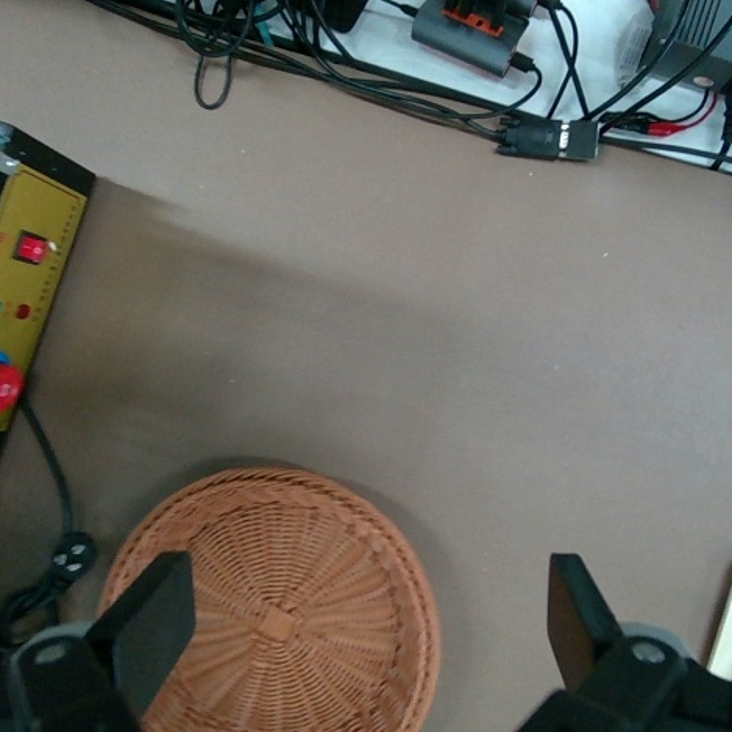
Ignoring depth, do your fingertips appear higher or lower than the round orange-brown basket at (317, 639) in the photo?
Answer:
higher
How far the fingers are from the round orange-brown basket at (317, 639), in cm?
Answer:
42.9 centimetres
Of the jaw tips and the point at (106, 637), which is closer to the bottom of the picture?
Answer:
the point at (106, 637)
